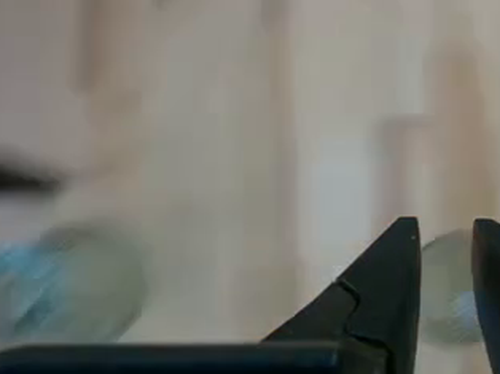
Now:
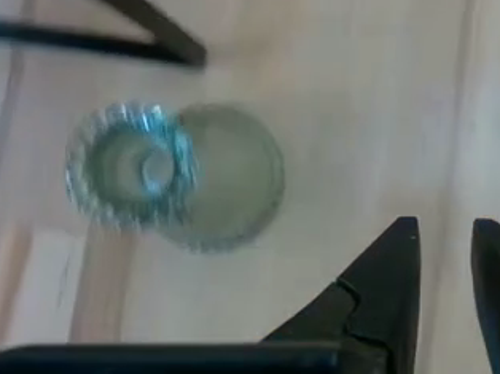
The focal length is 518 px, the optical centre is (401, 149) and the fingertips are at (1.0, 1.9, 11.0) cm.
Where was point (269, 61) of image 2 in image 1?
[119, 178]
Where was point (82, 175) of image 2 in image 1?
out of view
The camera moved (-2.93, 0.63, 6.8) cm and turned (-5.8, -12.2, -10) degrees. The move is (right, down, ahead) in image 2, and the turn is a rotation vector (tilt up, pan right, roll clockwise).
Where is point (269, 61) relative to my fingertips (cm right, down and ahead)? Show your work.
Match in image 1: (119, 178)
Lens distortion: small
Without the rotation = (119, 178) rotated by (5.8, 12.2, 10) degrees = (251, 89)
Parallax in y = 89 − 61 = 28 px
Pixels from centre = 89 − 149 = -60 px
Depth = (focal length × move down − pixels from centre × move ahead) / parallax = (518 × 0.63 − (-60) × 6.8) / 28 = (326.34 − (-408)) / 28 = 734.34 / 28 = 26.2 cm
Right of the camera = (x − centre x) × depth / focal length = (269 − 401) × 26.2 / 518 = -6.7 cm
Down from the camera = (y − centre y) × depth / focal length = (61 − 149) × 26.2 / 518 = -4.5 cm
Offset = (right, down, depth) − fingertips = (-6.7, -4.5, 26.2) − (1.0, 1.9, 11.0) = (-7.7, -6.4, 15.2) cm
Is that point where the fingertips would close? no
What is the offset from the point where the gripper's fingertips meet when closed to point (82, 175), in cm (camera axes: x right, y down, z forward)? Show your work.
Match in image 1: out of view, so can't triangulate
Depth ≈ 15.9 cm
Right of the camera = (x − centre x) × depth / focal length = (82 − 401) × 15.9 / 518 = -9.8 cm
Down from the camera = (y − centre y) × depth / focal length = (175 − 149) × 15.9 / 518 = 0.8 cm
Offset = (right, down, depth) − fingertips = (-9.8, 0.8, 15.9) − (1.0, 1.9, 11.0) = (-10.8, -1.1, 4.9) cm
Is that point where the fingertips would close? no
